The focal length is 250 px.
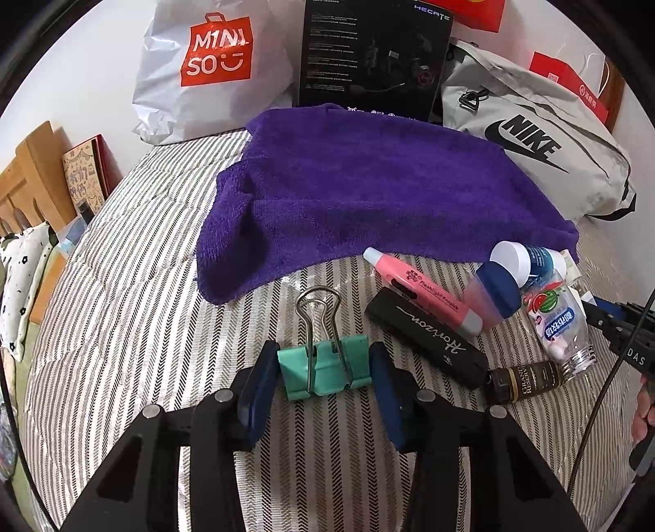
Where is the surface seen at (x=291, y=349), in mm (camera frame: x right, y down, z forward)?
(-14, 29, 108)

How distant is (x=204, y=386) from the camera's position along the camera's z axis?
4.36 inches

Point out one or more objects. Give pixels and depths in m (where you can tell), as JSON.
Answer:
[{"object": "purple towel", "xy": [369, 192], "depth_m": 0.203}, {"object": "teal binder clip", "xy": [328, 370], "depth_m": 0.108}, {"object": "black Horizon case", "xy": [426, 340], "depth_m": 0.124}, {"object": "pink flashlight pen", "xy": [422, 295], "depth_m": 0.142}, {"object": "black box", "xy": [373, 53]}, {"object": "small dark bottle", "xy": [524, 379], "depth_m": 0.109}]

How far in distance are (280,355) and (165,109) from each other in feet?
1.118

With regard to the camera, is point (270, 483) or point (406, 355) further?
point (406, 355)

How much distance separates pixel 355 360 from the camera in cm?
11.0

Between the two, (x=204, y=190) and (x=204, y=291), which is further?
(x=204, y=190)

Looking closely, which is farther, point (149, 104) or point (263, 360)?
point (149, 104)

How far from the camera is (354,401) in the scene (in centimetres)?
11.3

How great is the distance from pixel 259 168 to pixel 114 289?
0.142 metres

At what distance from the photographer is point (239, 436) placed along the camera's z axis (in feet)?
0.203

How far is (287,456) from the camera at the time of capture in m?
0.095

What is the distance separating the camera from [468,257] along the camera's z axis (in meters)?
0.167

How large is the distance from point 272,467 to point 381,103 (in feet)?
1.412

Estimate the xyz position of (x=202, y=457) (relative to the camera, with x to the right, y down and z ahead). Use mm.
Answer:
(-31, 44, 47)

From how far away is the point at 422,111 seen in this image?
308 millimetres

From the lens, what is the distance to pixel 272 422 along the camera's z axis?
0.342 feet

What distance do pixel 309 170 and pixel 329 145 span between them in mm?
67
